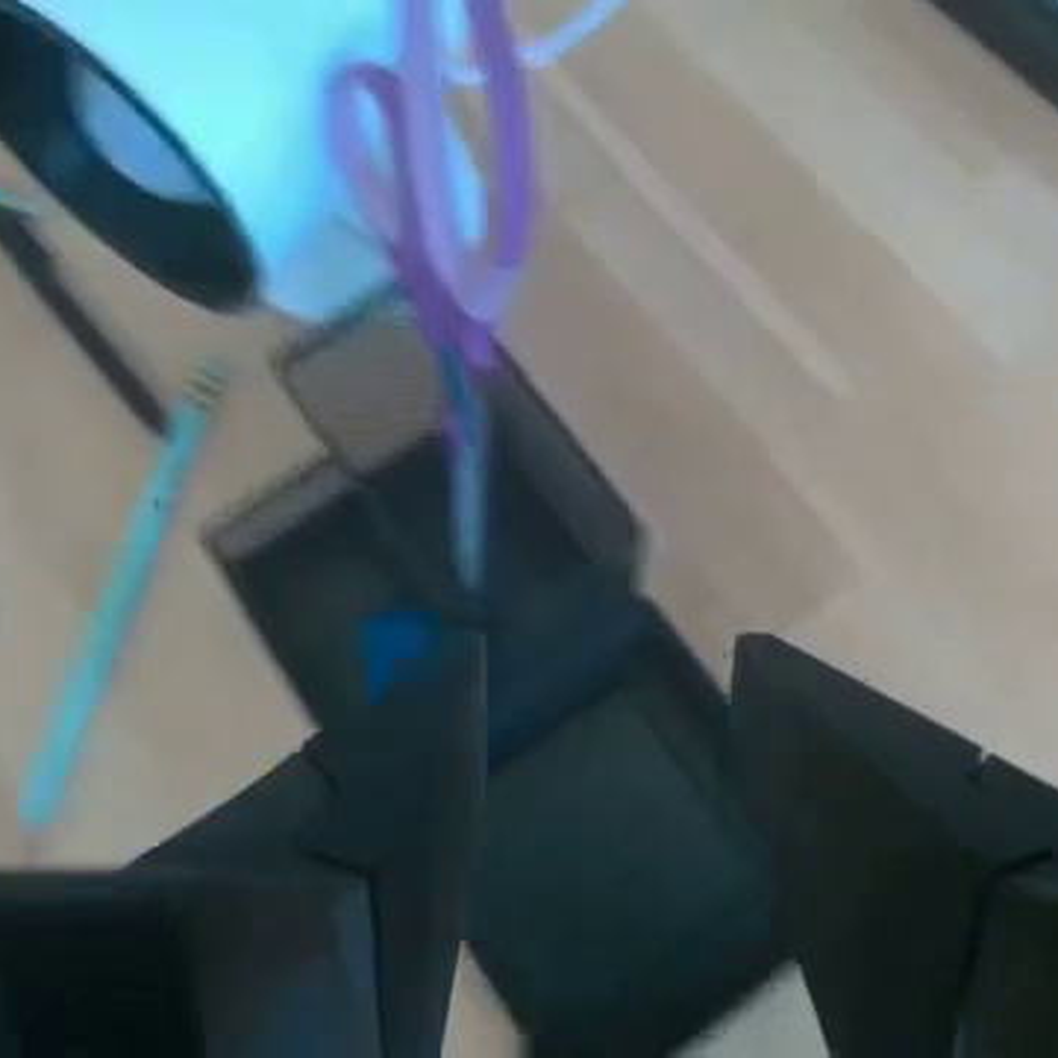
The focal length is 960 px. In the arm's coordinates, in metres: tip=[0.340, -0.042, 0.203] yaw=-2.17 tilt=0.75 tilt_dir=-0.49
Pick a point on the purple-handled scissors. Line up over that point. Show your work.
Purple-handled scissors: pixel (433, 177)
Going straight down, the gripper lands at: (631, 830)
Error right in the image ≈ -0.043 m
Error up in the image ≈ 0.148 m
Image right, in the arm's axes = (cos(yaw), sin(yaw)) = (cos(-2.17), sin(-2.17)) = (-0.564, -0.826)
Image up, in the arm's axes = (-sin(yaw), cos(yaw)) = (0.826, -0.564)
Move = error right × image right + error up × image up = -0.043 × (-0.564, -0.826) + 0.148 × (0.826, -0.564) = (0.146, -0.048) m
Target = tip + move = (0.340, -0.042) + (0.146, -0.048) = (0.486, -0.090) m
Distance to move = √(0.146² + (-0.048)²) = 0.154 m
Lined up before moving (within 0.02 m)? 0.154 ≥ 0.02, so no
